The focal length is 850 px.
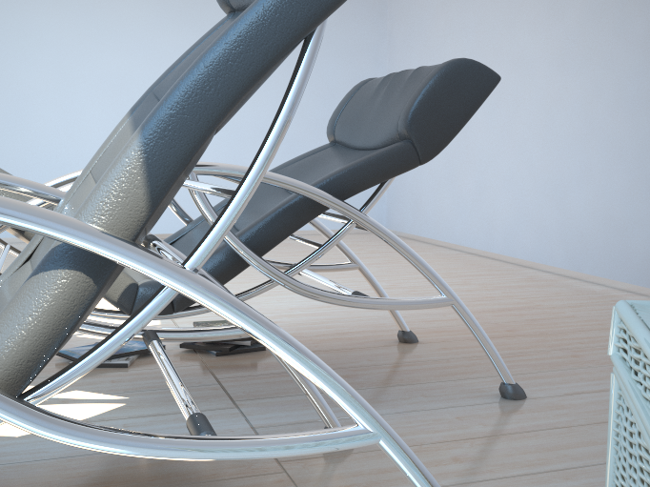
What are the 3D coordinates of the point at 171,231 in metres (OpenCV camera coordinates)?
(-1.24, -0.10, 6.89)

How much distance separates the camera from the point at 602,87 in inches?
175

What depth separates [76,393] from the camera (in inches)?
97.1

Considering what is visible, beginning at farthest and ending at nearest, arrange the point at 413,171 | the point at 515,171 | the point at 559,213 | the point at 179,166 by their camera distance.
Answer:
the point at 413,171
the point at 515,171
the point at 559,213
the point at 179,166

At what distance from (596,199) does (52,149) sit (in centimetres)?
412

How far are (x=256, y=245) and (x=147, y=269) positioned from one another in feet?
3.60

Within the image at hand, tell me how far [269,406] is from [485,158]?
3715 millimetres

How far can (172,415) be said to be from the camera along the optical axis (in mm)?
2247

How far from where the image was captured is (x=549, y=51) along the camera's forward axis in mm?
4908

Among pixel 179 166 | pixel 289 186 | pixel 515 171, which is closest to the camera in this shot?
pixel 179 166

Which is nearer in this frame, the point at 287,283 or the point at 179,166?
the point at 179,166

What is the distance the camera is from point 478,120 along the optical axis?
18.9 feet

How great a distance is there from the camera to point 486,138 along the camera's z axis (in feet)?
18.6

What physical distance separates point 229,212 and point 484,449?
109 cm

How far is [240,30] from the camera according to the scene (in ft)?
3.69

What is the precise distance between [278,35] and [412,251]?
119 cm

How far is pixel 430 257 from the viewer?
567cm

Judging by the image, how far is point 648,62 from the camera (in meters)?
4.08

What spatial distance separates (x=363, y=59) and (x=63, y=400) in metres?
5.36

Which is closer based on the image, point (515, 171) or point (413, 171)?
point (515, 171)

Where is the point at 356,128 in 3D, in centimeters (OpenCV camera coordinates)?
(10, -37, 269)

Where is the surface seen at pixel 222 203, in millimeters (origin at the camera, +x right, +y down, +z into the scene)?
(-330, -129, 2752)

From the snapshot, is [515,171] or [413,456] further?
[515,171]
